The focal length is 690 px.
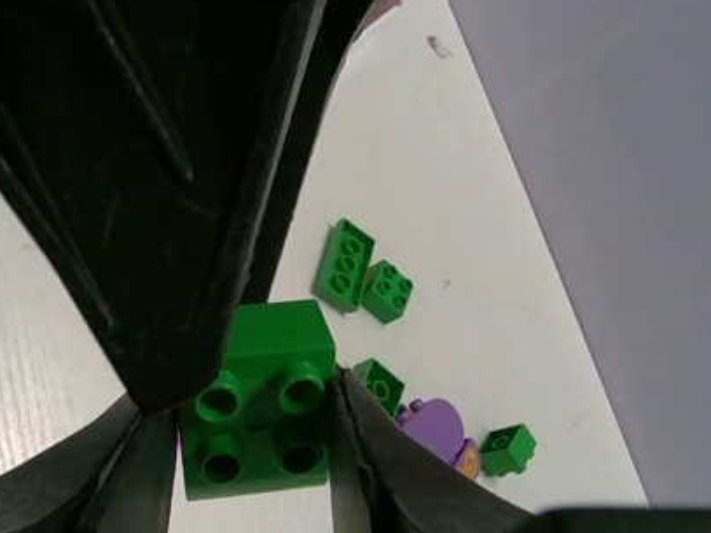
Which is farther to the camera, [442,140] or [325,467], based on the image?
[442,140]

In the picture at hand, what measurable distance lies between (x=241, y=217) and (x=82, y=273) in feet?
0.08

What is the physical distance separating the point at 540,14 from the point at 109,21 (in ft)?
2.17

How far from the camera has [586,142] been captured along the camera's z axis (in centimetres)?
66.1

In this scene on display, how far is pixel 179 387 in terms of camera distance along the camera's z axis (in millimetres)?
105

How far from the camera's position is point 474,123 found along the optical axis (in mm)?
690

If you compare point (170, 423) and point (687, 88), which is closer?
point (170, 423)

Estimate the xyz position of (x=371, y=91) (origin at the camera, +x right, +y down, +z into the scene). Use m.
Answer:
(0.012, -0.149, 0.599)

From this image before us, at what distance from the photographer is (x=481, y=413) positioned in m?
0.53

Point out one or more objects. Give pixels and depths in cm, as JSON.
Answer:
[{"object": "green square studded brick", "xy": [257, 399], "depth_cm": 13.2}]

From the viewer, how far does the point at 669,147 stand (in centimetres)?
61.1

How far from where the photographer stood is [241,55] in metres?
0.09

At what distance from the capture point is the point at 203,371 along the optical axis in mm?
105

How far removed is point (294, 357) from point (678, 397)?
0.57 meters

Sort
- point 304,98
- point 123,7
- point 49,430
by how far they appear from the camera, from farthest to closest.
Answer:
point 49,430 > point 304,98 > point 123,7

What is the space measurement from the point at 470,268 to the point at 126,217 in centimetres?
51.5

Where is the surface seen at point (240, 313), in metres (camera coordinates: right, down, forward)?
(-0.024, 0.010, 0.141)

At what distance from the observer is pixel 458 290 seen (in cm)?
57.3
